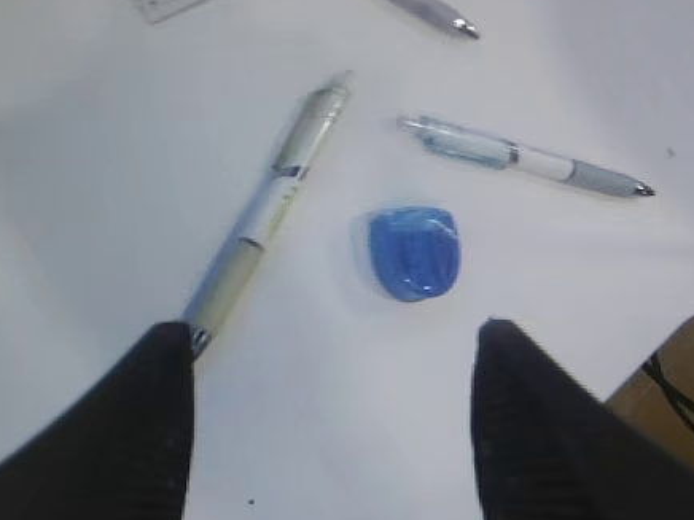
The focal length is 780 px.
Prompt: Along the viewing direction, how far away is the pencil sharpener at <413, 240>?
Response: Approx. 33.3cm.

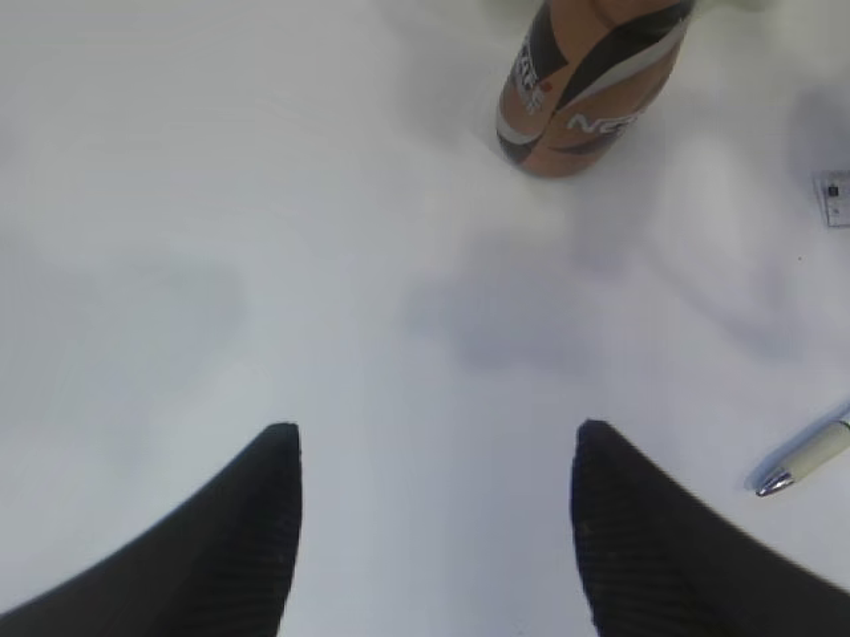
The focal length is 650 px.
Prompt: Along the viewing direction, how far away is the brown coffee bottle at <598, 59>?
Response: Approx. 23.3cm.

